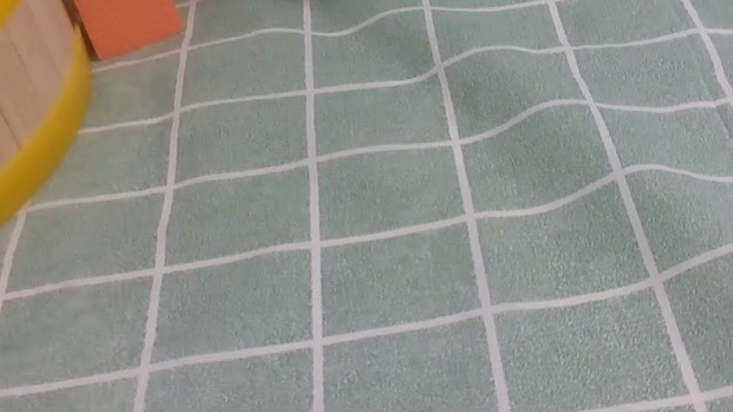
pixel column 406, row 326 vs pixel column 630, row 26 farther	Pixel column 630, row 26
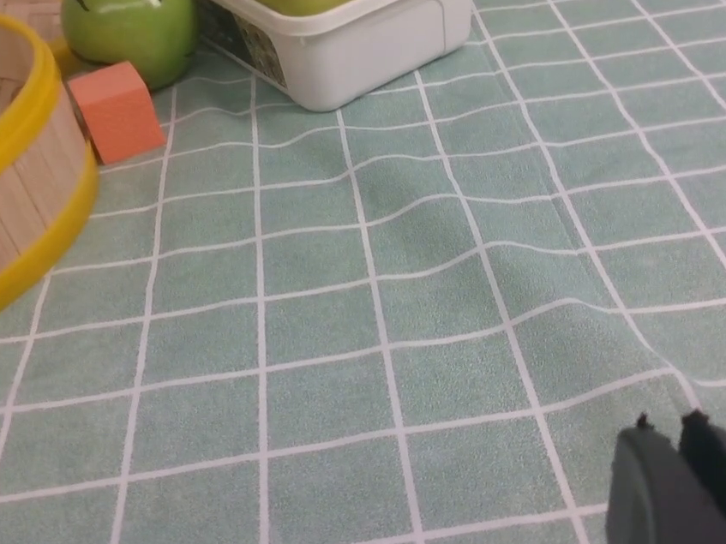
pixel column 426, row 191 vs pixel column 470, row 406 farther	Pixel column 426, row 191
